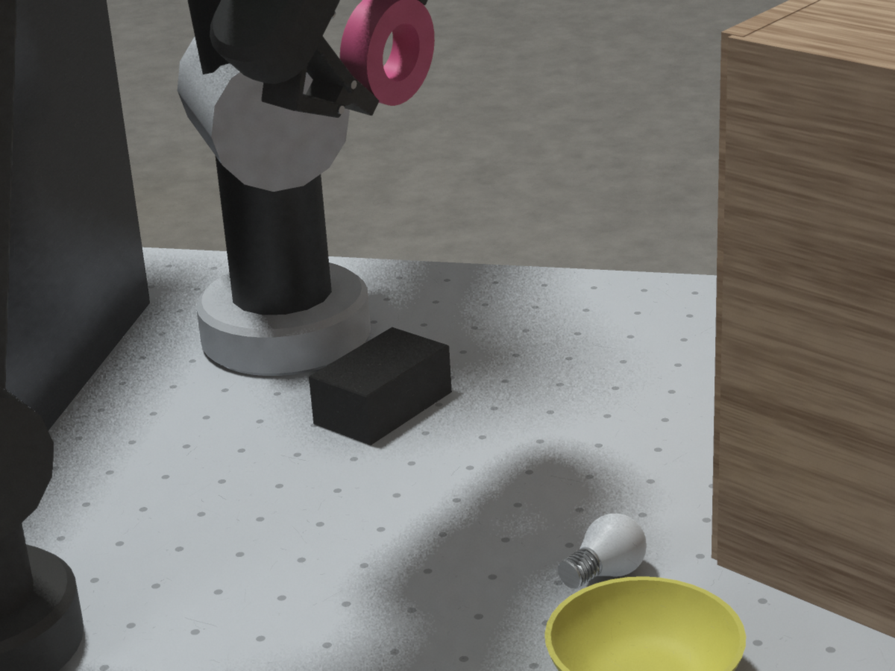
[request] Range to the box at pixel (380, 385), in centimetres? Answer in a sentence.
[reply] Along the camera's viewing axis, the box at pixel (380, 385) is 108.4 cm out.
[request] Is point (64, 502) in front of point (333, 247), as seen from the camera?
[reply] yes
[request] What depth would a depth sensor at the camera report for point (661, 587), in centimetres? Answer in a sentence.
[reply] Relative to the camera, point (661, 587) sits at a depth of 89.8 cm.
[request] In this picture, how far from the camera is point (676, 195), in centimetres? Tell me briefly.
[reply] The depth of point (676, 195) is 331.2 cm.
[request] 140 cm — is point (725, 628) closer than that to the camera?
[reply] yes
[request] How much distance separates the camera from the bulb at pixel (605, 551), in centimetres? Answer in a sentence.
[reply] The camera's distance to the bulb at pixel (605, 551) comes out to 93.2 cm.
